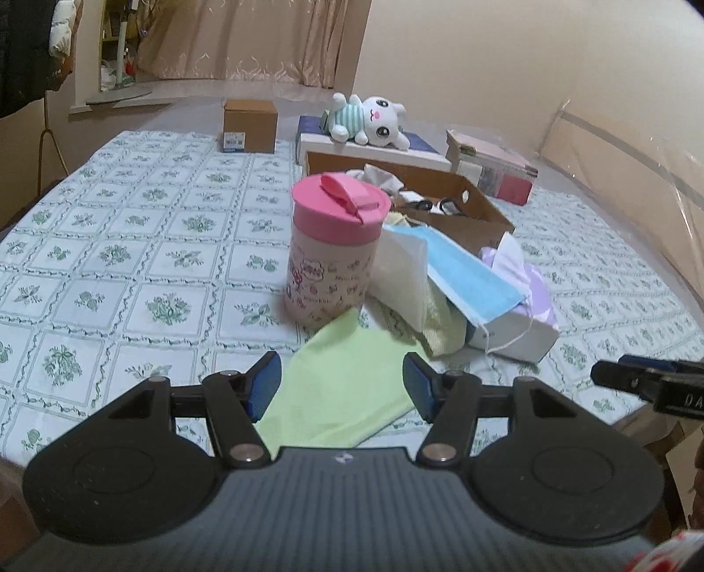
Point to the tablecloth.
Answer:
(132,273)

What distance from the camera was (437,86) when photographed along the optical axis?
137.9cm

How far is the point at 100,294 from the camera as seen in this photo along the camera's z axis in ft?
0.97

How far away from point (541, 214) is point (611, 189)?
37.21 inches

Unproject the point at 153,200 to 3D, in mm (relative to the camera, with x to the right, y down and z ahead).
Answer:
(-310, -128, 461)

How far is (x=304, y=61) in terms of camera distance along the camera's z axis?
5.841ft

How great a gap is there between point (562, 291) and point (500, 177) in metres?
0.38

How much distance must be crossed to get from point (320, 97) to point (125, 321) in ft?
5.24

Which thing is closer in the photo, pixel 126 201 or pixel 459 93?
pixel 126 201

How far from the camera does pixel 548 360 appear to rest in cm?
34.6

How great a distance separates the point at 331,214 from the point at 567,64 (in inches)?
81.78

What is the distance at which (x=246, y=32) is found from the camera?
160.6 centimetres

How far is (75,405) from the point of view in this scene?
200 millimetres

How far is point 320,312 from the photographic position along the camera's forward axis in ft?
1.06

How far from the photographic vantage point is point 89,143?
119.4 centimetres

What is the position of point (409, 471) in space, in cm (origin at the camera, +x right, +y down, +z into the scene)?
(1.3, 3.7, 5.4)

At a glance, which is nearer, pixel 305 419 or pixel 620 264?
pixel 305 419

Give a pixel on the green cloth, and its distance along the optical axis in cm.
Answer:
[348, 379], 29.3 cm

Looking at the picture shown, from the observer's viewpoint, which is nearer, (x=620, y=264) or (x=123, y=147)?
(x=123, y=147)
